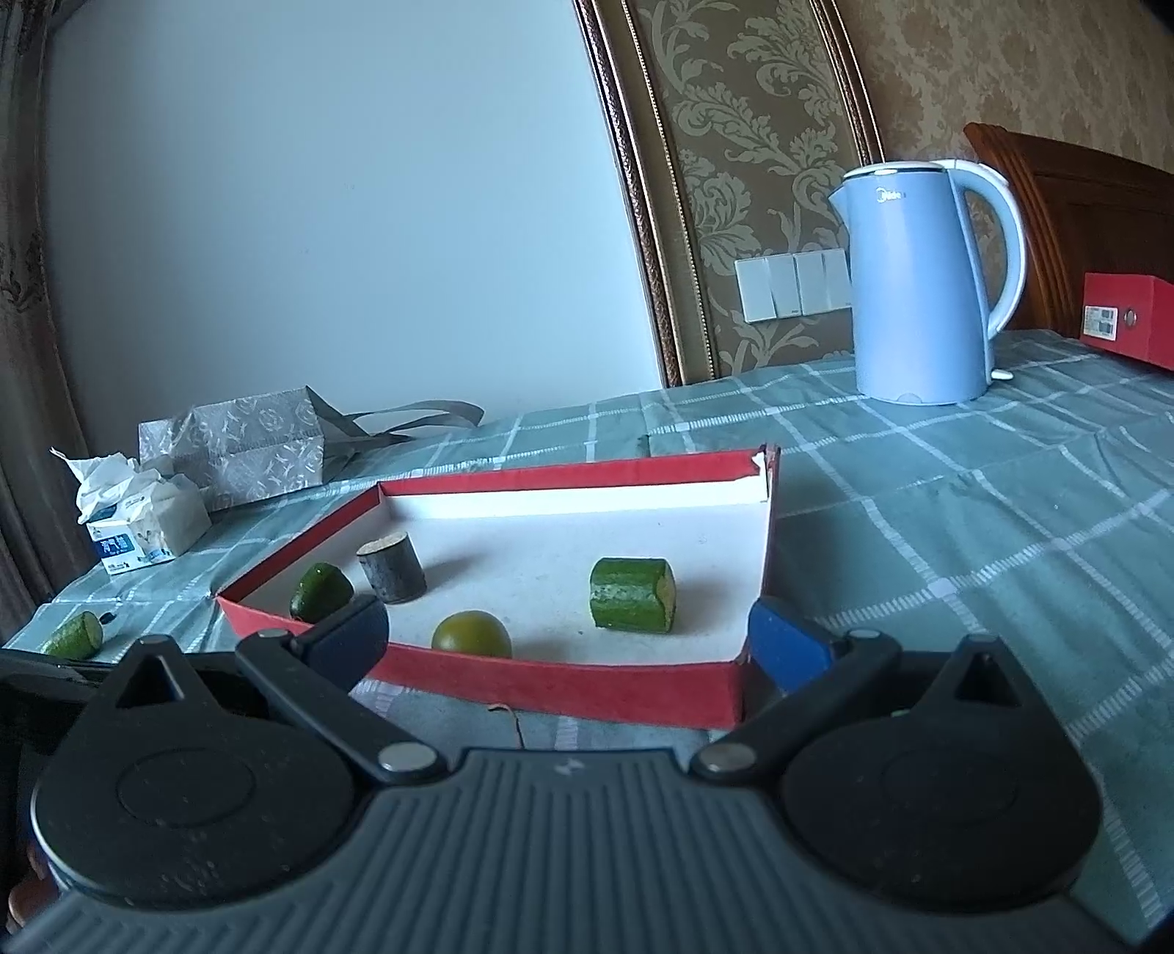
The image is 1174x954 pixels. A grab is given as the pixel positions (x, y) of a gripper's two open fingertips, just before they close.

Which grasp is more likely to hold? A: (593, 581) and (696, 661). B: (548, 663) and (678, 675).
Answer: A

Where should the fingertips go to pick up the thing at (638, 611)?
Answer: [[569, 599], [715, 643]]

